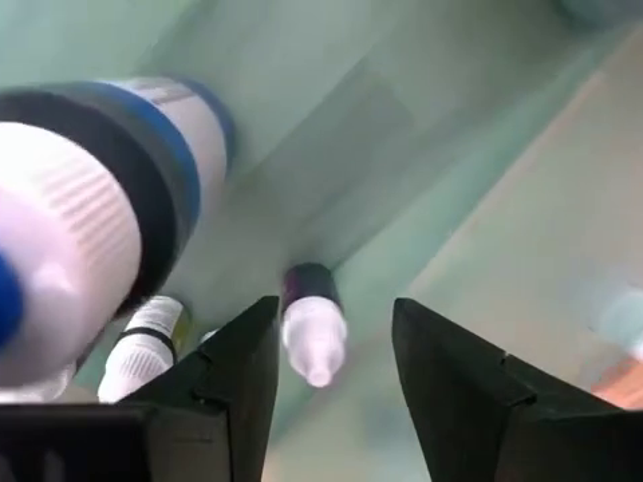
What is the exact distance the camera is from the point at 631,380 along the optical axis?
17.8 centimetres

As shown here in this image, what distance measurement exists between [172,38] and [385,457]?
0.575 ft

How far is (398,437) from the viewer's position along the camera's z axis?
18.0 centimetres

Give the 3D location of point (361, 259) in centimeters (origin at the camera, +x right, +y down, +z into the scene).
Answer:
(1.3, 0.6, 14.8)

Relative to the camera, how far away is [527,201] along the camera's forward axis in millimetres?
146

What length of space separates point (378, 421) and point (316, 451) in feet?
0.096

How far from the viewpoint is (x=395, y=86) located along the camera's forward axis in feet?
0.419

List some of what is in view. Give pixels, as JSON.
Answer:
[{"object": "dark band", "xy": [310, 283]}]

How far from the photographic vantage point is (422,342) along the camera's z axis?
0.086 m

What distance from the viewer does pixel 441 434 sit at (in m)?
0.079

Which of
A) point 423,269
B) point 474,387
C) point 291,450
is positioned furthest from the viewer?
point 291,450

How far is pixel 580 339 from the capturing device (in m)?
0.168

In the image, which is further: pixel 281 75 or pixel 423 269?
pixel 423 269

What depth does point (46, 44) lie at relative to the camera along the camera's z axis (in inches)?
4.53

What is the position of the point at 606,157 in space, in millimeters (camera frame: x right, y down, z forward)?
(91, -27, 142)

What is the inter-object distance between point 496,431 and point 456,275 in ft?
0.310

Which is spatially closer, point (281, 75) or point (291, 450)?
point (281, 75)

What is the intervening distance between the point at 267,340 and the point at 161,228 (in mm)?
29
